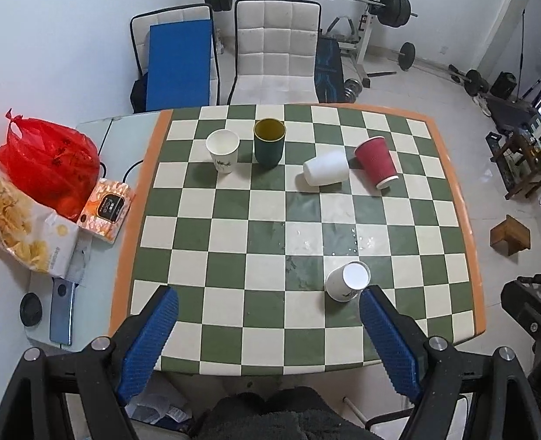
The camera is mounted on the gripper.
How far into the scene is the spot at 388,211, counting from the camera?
About 60.9 centimeters.
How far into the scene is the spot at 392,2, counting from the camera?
About 131.5 centimeters.
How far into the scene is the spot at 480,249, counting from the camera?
About 135.6 centimeters.
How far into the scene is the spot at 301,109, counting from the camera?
About 73.8 centimeters.
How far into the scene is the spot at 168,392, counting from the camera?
About 87.9 centimeters.
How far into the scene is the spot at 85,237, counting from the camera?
About 53.4 centimeters.
